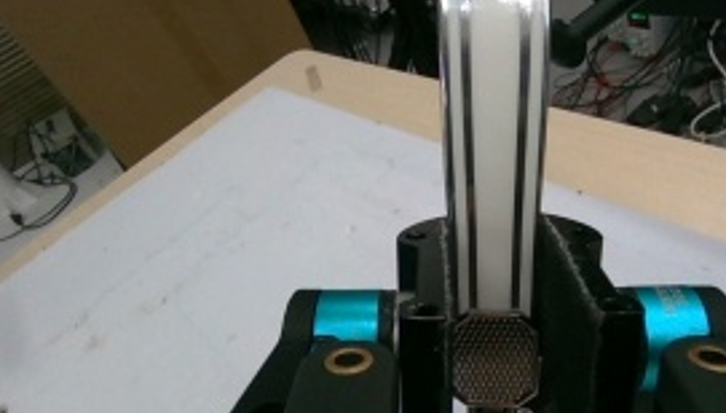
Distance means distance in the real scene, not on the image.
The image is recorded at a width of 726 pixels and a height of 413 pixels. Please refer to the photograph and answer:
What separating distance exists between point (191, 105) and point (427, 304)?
78.69 inches

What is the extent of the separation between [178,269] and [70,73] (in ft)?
5.118

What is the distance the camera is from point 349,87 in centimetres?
58.8

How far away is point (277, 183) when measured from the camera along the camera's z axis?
474 millimetres

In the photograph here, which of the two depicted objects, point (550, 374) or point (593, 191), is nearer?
point (550, 374)

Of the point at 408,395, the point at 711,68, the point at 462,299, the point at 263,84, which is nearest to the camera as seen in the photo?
the point at 408,395

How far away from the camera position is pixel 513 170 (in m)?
0.092

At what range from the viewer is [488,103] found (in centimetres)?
8.9

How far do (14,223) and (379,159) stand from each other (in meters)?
1.970

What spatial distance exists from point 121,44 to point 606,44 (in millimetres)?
1404

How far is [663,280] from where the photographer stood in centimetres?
26.5

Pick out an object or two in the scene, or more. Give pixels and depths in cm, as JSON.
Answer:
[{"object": "small metal clip", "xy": [491, 358], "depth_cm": 10.0}, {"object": "white strap", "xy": [491, 127], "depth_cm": 9.0}]

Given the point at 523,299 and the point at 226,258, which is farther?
the point at 226,258

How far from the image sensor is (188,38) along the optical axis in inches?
74.51

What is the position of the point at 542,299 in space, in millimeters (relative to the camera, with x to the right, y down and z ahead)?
(32, 16, 99)

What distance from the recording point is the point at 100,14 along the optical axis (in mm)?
1749

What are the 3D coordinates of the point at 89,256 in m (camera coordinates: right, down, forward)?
(-0.226, 0.043, 0.513)

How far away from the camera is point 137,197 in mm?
555
